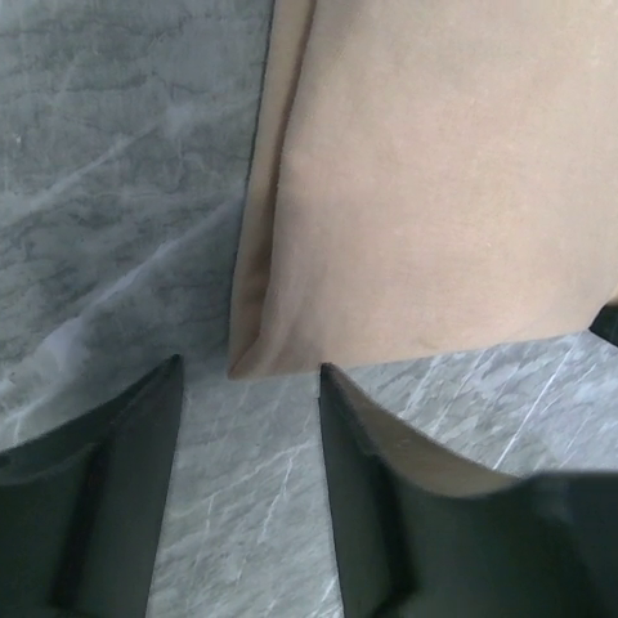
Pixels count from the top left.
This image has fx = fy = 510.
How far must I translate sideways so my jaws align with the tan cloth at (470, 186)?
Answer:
7.4 cm to the right
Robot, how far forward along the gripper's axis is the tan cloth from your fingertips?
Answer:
approximately 6.3 cm
